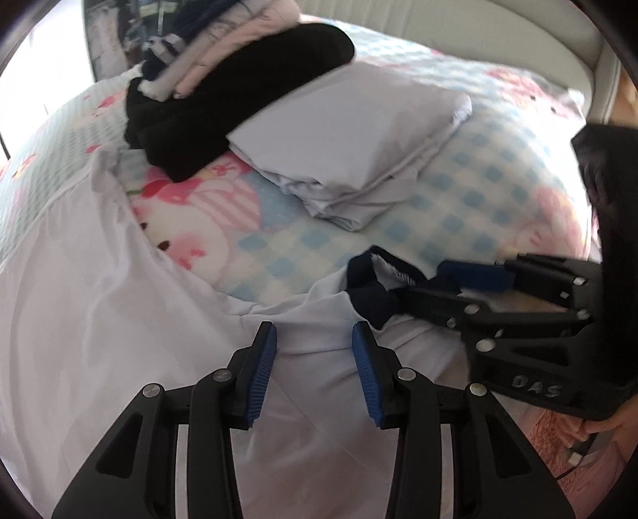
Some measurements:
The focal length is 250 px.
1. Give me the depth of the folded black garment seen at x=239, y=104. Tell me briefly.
Maybe 194mm.
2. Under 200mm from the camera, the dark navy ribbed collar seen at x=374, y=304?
yes
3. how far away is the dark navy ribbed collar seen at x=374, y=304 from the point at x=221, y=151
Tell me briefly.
Approximately 205mm.
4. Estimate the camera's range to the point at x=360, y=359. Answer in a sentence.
The point at x=360, y=359 sits about 98mm away.
